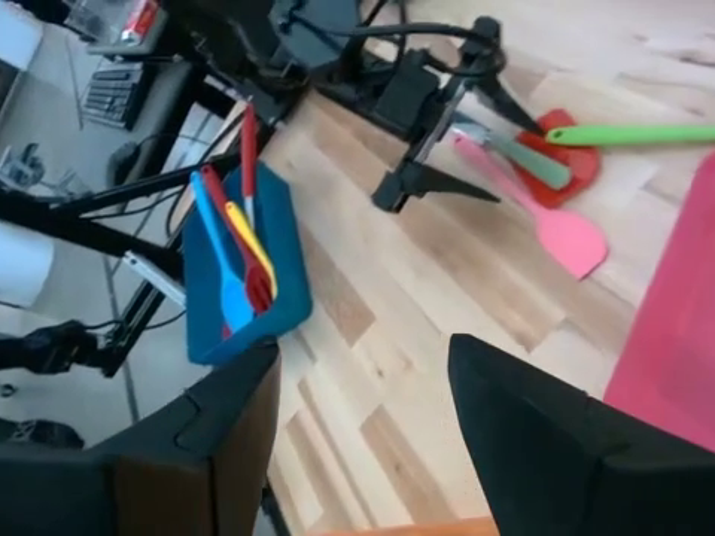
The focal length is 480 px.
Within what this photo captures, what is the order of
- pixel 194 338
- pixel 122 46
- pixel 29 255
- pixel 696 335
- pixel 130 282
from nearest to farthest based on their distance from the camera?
pixel 696 335
pixel 194 338
pixel 122 46
pixel 130 282
pixel 29 255

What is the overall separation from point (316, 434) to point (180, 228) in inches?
19.93

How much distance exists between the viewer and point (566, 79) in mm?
461

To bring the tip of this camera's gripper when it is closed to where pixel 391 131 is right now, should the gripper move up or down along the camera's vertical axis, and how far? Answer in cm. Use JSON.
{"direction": "up", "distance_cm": 14.2}

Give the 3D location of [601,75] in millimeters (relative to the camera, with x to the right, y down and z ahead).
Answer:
(214, -171, 441)

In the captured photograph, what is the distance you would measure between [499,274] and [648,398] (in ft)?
0.494

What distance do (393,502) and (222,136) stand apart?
2.302 ft

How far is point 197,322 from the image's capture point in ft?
2.161

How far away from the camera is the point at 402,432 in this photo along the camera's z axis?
461 millimetres

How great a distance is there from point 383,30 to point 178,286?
0.556 m

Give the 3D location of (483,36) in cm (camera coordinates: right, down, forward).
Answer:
(10.1, -18.7, 39.6)

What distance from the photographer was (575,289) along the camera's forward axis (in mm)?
400

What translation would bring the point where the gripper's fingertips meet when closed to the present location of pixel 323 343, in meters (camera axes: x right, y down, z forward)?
(-0.043, 0.069, 0.455)

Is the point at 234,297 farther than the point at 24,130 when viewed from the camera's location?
No

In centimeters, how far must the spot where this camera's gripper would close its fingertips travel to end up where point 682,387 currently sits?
31.6

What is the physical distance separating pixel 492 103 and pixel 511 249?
0.423 feet

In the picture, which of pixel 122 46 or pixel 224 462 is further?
pixel 122 46

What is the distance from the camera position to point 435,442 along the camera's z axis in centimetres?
43.7

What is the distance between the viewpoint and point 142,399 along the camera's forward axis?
2.461 meters

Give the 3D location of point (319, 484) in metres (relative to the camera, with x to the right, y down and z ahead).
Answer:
(-0.041, 0.230, 0.506)

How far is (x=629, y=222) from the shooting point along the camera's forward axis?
15.31 inches

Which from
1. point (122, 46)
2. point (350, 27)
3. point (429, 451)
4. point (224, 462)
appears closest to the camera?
point (224, 462)

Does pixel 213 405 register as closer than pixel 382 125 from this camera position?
Yes

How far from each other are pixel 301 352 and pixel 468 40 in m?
0.377

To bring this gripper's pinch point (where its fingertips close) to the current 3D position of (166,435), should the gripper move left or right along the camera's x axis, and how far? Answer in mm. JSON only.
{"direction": "left", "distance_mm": 27}

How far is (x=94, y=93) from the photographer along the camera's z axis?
129.0 centimetres

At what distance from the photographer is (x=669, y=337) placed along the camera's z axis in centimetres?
34.8
